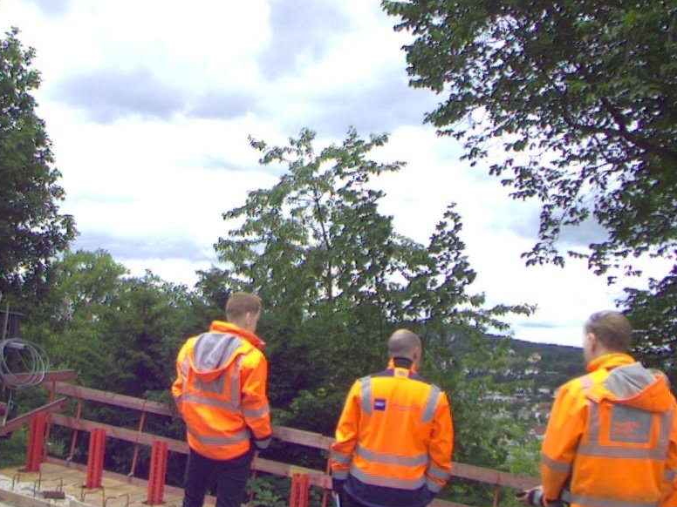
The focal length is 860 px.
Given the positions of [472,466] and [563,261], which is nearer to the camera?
[472,466]

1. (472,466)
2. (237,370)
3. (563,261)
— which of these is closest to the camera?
(237,370)

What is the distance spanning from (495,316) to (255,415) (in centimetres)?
1200

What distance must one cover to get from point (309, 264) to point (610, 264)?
171 inches

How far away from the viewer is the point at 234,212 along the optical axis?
14.9 m

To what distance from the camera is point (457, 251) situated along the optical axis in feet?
38.4

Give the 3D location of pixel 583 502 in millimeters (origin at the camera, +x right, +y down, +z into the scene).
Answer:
(1130, 1147, 4338)

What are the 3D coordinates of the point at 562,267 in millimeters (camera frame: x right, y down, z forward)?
(2891, 218, 12480)

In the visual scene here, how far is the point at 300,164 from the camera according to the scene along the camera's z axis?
14924 millimetres

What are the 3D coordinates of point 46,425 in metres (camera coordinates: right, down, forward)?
(-4.06, 2.31, 11.43)

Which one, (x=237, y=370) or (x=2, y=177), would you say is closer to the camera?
(x=237, y=370)

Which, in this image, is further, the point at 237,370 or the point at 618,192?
the point at 618,192

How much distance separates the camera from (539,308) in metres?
15.0

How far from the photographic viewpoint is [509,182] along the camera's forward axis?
1231 centimetres

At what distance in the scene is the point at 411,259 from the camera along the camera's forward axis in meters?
14.0

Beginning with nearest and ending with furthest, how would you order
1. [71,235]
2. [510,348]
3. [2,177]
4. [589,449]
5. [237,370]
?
1. [589,449]
2. [237,370]
3. [2,177]
4. [71,235]
5. [510,348]

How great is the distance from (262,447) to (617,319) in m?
10.8

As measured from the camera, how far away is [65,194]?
16811mm

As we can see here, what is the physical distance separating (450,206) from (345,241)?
124 inches

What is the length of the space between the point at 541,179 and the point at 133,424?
681 centimetres

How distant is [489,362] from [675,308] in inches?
186

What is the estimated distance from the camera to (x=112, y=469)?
1347 centimetres

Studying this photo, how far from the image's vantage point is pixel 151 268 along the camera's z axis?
34948 mm
